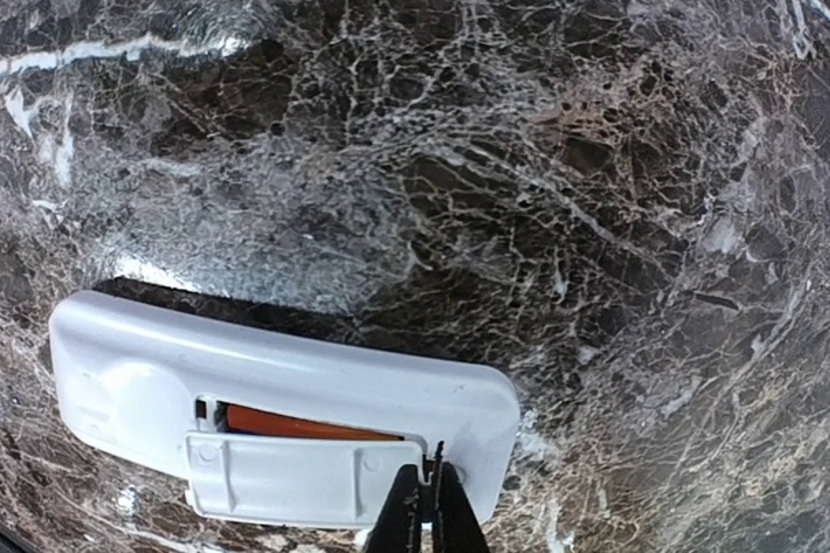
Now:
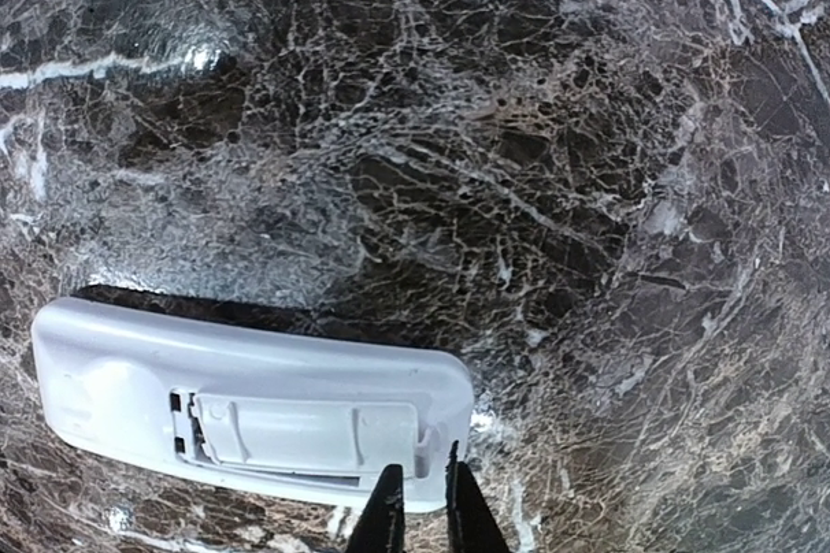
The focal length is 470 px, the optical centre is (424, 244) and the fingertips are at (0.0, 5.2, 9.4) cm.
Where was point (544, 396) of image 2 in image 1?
[590, 415]
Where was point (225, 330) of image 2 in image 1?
[259, 335]
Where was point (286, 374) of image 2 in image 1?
[324, 385]
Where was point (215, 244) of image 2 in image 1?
[253, 242]
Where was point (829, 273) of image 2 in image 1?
out of view
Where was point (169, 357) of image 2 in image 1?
[196, 362]
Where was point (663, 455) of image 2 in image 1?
[701, 477]
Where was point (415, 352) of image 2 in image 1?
[461, 366]
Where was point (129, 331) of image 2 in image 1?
[154, 332]
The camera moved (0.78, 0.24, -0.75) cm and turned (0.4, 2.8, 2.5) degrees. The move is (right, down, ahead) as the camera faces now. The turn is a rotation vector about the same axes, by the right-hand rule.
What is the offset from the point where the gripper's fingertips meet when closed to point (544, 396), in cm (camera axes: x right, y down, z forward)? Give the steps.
Match in image 1: (590, 415)
Lens distortion: too large to triangulate
Depth by eye ≈ 13.2 cm
Right of the camera ≈ 3.6 cm
Down from the camera ≈ 4.5 cm
Offset = (right, down, depth) - fingertips = (3.6, 4.5, 13.2) - (0.0, 5.2, 9.4) = (3.6, -0.7, 3.8) cm
Between the fingers? no
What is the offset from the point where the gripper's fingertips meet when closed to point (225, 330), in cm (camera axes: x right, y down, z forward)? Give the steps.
Match in image 1: (259, 335)
Lens distortion: noticeable, but triangulation still works here
Without the rotation = (259, 335) rotated by (-0.4, -2.8, -2.5) degrees = (237, 348)
Disparity in y = 348 - 330 = 18 px
Pixels from centre = 348 - 244 = 104 px
Depth = (focal length * move down - pixels from centre * move ahead) / disparity = (470 * 0.24 - 104 * (-0.75)) / 18 = (112.8 - (-78)) / 18 = 190.8 / 18 = 10.6 cm
Right of the camera ≈ -4.8 cm
Down from the camera ≈ 2.1 cm
Offset = (right, down, depth) - fingertips = (-4.8, 2.1, 10.6) - (0.0, 5.2, 9.4) = (-4.8, -3.1, 1.2) cm
Between the fingers? no
